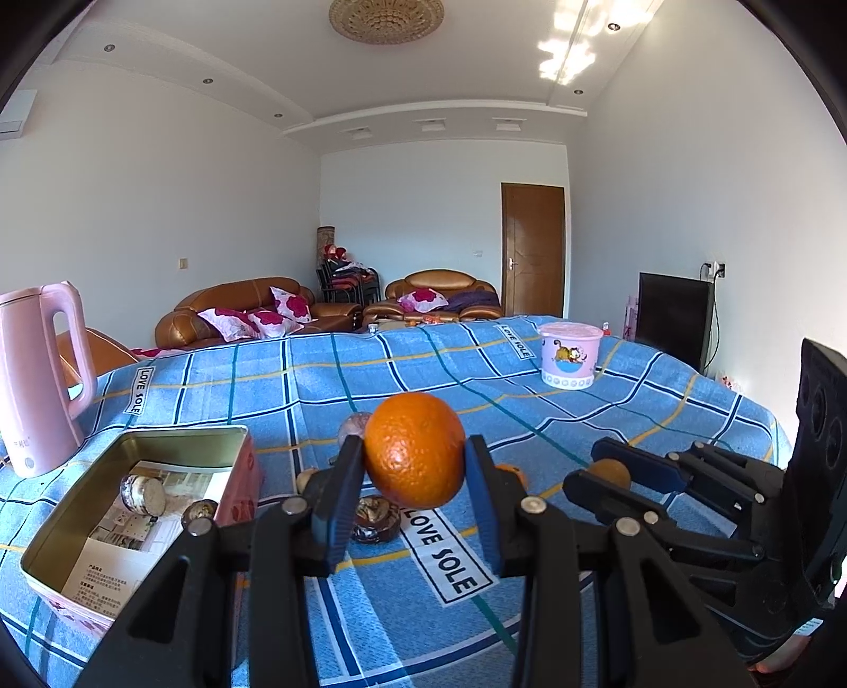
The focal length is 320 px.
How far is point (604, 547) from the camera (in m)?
0.062
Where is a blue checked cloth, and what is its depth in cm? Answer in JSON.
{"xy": [384, 626], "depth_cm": 12.3}
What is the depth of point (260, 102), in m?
2.286
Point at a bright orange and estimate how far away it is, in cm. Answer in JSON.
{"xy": [413, 433], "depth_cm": 10.9}
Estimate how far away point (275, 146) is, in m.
3.043
